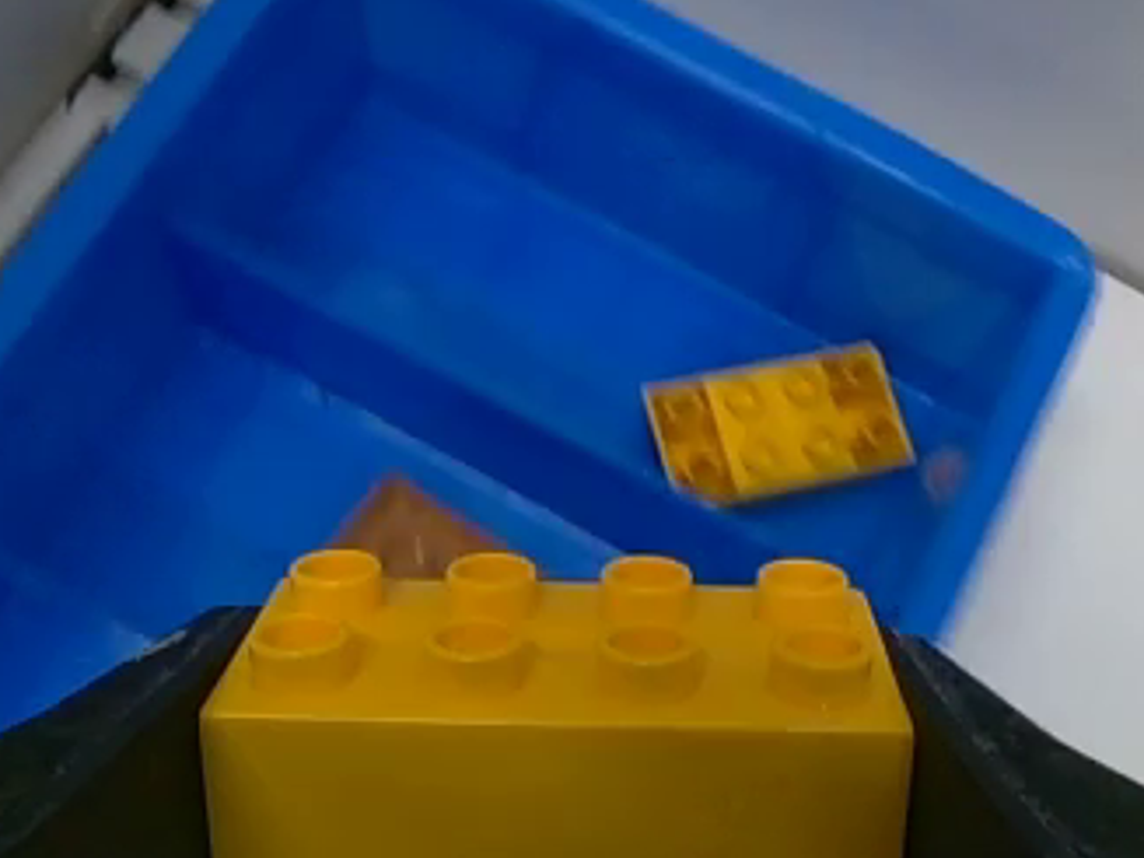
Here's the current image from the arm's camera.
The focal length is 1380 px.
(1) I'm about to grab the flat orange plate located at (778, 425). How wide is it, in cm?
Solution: 3.4 cm
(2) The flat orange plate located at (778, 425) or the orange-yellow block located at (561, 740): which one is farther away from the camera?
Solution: the flat orange plate
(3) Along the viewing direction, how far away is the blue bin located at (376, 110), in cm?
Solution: 37.9 cm
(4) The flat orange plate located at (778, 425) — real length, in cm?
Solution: 6.4 cm
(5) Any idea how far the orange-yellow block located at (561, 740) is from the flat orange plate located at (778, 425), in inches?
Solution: 9.4 in
